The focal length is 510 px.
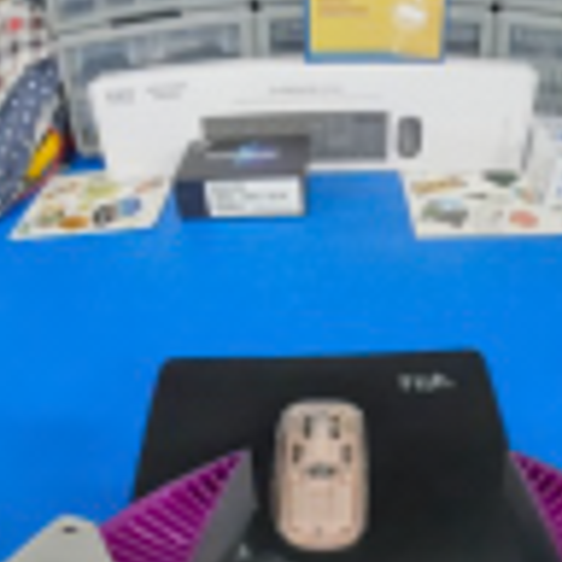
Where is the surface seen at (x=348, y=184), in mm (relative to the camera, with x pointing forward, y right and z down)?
(603, 79, -116)

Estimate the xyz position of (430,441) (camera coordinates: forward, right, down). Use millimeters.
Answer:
(332, 100, 112)

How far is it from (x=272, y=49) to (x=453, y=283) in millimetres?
362

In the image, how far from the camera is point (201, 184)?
0.54 meters

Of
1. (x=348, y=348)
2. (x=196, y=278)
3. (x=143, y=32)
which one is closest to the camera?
(x=348, y=348)

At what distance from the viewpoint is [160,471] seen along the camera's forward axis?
337 mm

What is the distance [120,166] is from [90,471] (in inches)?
16.70

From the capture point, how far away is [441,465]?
1.037 feet

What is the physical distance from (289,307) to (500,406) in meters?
0.20

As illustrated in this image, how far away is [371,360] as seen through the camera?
15.55 inches

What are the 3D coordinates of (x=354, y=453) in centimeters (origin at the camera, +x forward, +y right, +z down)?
(31.9, 4.5, 11.3)

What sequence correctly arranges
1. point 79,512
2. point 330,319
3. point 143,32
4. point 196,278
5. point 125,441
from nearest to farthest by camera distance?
1. point 79,512
2. point 125,441
3. point 330,319
4. point 196,278
5. point 143,32

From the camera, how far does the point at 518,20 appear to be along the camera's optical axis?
520mm

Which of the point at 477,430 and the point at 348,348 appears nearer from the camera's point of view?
the point at 477,430

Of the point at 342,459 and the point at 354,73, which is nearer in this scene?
the point at 342,459

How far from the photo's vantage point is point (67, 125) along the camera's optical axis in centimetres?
70.8

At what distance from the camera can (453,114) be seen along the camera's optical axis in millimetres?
548

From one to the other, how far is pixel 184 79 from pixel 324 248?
0.865 feet

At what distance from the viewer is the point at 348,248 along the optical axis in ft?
1.67

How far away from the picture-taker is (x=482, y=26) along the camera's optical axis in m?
0.53

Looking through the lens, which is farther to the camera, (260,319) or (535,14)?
(535,14)

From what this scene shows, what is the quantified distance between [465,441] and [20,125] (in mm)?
653

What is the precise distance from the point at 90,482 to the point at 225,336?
0.17 metres
